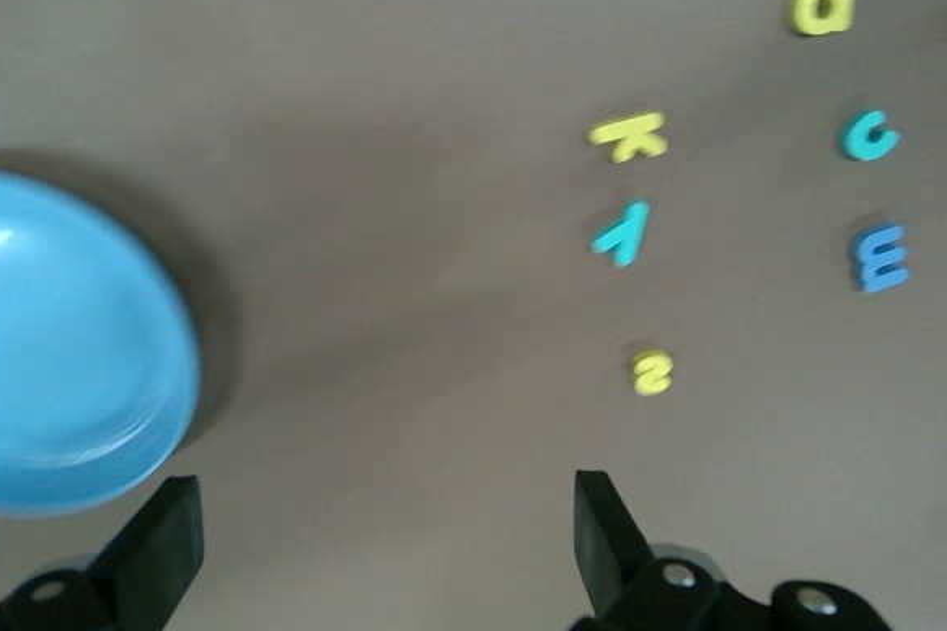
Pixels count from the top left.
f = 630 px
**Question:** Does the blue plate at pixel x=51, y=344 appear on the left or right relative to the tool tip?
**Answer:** Left

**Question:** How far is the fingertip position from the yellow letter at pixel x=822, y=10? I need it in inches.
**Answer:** 11.8 inches

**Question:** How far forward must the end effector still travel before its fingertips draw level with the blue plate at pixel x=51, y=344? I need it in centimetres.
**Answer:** 17.5 centimetres

